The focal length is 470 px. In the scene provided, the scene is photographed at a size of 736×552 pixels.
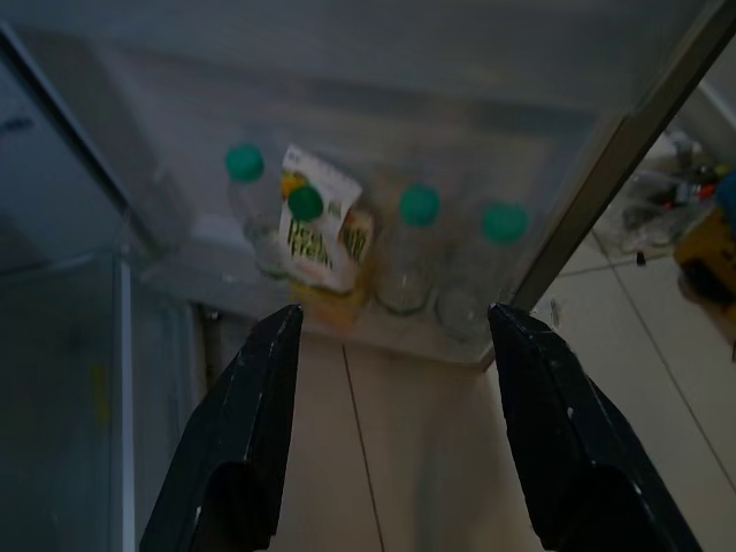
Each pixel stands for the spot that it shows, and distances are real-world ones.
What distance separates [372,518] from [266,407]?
0.772 m

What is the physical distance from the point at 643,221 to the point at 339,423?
2.516 ft

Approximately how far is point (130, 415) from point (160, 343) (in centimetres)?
18.8

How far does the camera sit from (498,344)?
0.106 m

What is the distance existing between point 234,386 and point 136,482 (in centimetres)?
54.0

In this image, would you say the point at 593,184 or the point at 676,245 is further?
the point at 676,245

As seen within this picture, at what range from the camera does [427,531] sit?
744 millimetres

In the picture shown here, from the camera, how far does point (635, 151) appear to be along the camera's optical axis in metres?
0.327

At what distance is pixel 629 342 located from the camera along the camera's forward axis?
90.3cm

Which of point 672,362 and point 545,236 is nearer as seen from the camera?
point 545,236

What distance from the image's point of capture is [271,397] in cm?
8.0

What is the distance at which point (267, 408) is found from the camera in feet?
0.251

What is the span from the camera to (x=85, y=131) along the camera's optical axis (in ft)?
1.484

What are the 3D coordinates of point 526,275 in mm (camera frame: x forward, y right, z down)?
(477, 157, 3)

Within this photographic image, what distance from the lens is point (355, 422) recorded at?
0.822 metres

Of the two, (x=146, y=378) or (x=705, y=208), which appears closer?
(x=146, y=378)

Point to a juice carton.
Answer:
(323, 235)

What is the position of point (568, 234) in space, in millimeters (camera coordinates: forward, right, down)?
(407, 172, -34)
